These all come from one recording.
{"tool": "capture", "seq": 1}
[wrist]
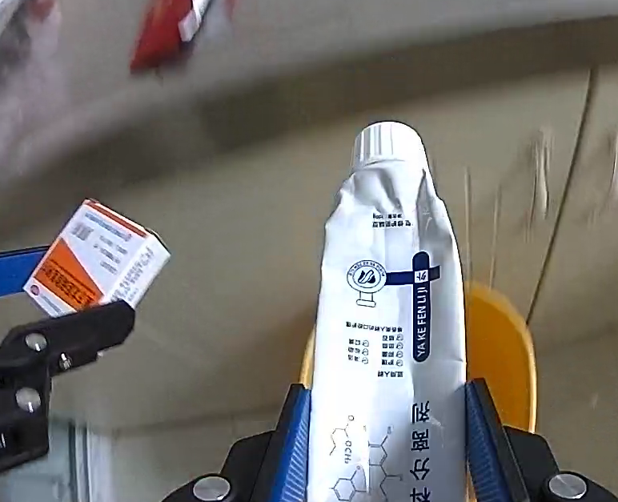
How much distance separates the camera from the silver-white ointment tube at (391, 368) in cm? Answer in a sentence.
It's roughly 12.2 centimeters from the lens.
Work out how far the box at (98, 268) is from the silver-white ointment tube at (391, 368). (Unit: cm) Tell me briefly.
Roughly 12.2 centimeters in a straight line.
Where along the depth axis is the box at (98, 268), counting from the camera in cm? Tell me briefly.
18.1 centimeters.
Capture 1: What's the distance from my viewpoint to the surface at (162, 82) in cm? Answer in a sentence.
It's roughly 24.6 centimeters from the lens.
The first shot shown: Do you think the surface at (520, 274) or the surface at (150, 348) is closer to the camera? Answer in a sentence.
The surface at (520, 274) is the nearer one.
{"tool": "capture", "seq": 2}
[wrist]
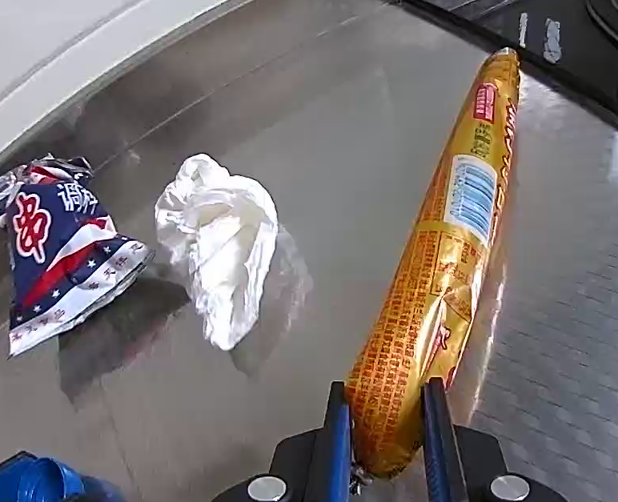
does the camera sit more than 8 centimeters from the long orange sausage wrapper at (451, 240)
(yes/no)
Yes
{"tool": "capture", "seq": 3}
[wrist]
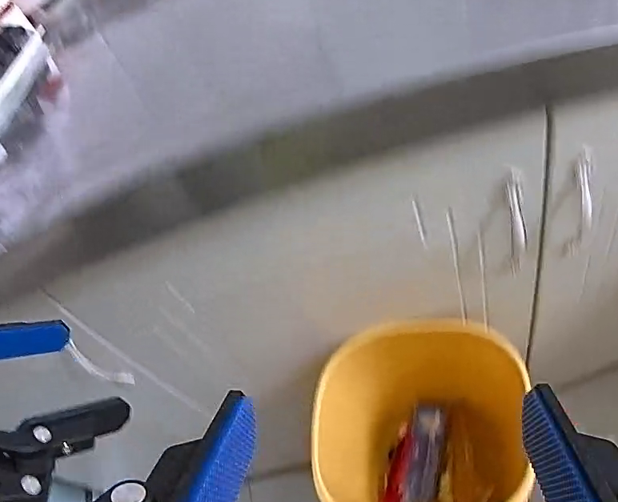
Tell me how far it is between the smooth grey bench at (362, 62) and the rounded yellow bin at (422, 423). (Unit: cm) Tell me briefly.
Looks like 47.1 centimeters.
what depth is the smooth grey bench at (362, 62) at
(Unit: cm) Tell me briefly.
Looks like 29.1 centimeters.
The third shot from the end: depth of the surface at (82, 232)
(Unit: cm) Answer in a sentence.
The camera is 19.3 centimeters from the surface at (82, 232).
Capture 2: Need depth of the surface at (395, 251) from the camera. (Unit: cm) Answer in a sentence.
I'd estimate 19.6 centimeters.
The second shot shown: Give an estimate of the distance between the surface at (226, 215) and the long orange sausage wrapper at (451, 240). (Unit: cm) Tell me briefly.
9.4 centimeters
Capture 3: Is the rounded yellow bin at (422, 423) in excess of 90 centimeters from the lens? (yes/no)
No
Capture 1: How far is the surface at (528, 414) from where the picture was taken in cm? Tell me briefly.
Close to 38.1 centimeters.
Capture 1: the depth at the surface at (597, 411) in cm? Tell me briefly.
Around 75.5 centimeters.
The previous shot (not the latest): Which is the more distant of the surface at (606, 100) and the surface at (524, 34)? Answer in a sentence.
That's the surface at (524, 34).
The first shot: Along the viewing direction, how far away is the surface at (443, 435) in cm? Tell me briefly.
Approximately 10.9 centimeters.
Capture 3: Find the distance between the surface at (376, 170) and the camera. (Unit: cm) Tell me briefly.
Close to 33.5 centimeters.
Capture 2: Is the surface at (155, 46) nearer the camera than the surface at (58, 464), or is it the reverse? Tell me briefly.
The surface at (58, 464), I think.
